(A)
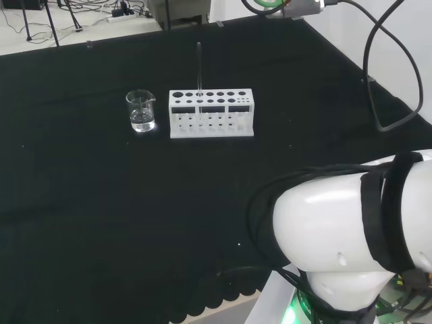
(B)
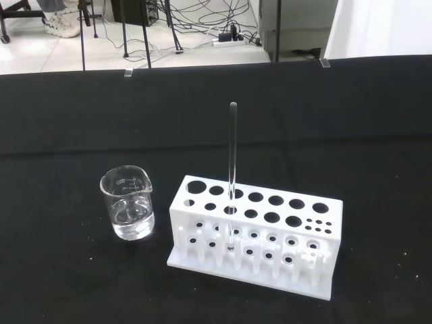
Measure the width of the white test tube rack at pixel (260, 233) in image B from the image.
5.2 in

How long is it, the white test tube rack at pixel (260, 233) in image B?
8.9 in

